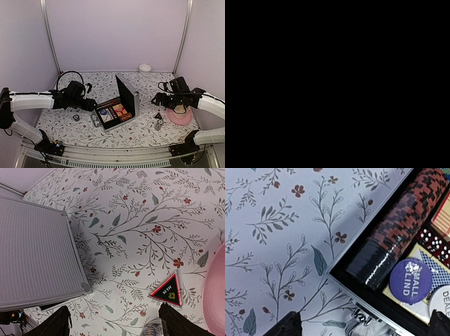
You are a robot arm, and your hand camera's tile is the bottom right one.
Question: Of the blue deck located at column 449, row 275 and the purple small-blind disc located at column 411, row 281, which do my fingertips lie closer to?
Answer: The purple small-blind disc

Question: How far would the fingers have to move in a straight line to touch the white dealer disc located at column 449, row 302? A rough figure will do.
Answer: 125 mm

